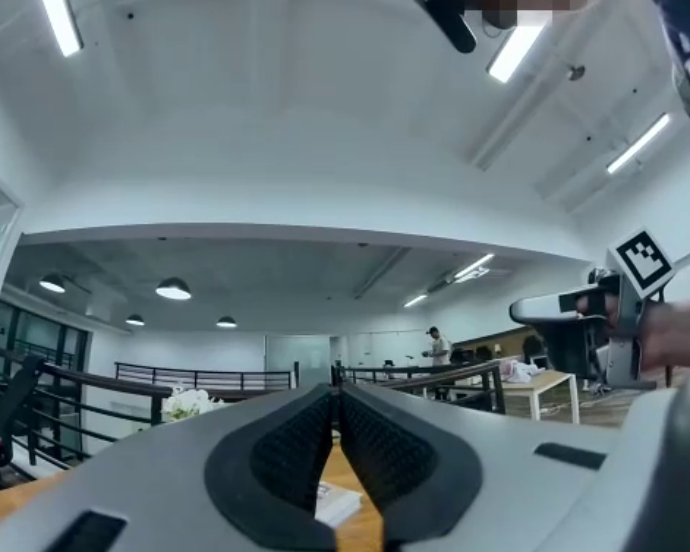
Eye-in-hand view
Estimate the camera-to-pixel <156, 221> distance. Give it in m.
1.33 meters.
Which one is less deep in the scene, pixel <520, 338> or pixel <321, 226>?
Pixel <321, 226>.
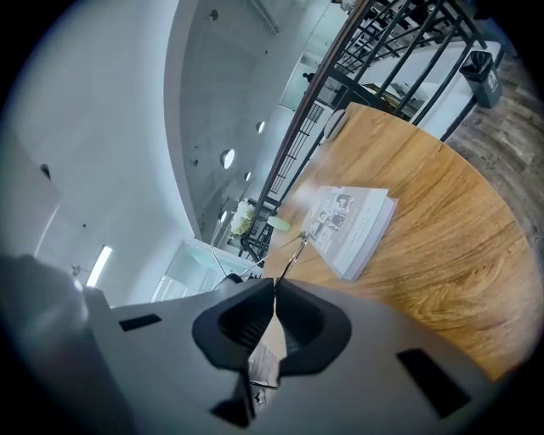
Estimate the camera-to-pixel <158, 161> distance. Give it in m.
1.23 meters.
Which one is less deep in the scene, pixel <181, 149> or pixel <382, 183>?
Pixel <382, 183>.
